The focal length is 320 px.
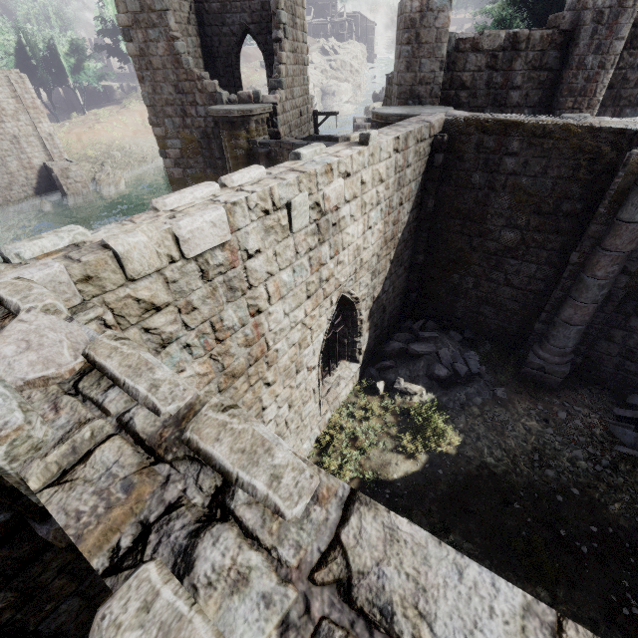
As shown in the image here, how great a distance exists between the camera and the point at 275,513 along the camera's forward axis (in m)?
1.04

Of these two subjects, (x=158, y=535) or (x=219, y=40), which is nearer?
(x=158, y=535)

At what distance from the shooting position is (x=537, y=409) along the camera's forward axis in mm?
8805

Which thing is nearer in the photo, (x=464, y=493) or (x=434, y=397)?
(x=464, y=493)

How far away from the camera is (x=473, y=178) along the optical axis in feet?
27.2

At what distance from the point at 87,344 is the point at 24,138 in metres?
40.8

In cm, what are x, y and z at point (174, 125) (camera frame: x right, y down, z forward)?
(-640, -862, 1418)

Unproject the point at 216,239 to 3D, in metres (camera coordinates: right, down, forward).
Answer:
(-1.11, -0.86, 3.48)

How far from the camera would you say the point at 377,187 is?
248 inches

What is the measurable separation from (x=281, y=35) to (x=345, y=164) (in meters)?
11.7

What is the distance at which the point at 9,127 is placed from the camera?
28.0 m

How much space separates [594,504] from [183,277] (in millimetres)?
9490

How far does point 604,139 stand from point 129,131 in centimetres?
5057

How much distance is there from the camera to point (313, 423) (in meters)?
8.00

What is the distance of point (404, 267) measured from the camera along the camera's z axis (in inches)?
385

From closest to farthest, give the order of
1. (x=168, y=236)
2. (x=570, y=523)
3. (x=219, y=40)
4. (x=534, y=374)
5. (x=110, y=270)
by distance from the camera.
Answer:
(x=110, y=270), (x=168, y=236), (x=570, y=523), (x=534, y=374), (x=219, y=40)

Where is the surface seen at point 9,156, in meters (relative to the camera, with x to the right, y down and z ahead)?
(-27.74, -14.61, 28.59)

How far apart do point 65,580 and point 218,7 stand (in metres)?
22.0

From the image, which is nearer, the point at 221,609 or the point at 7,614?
the point at 221,609

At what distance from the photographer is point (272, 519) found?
102 centimetres

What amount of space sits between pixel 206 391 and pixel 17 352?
272 centimetres

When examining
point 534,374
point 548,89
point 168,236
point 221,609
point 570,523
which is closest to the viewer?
point 221,609

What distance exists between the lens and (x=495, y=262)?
9.02 meters
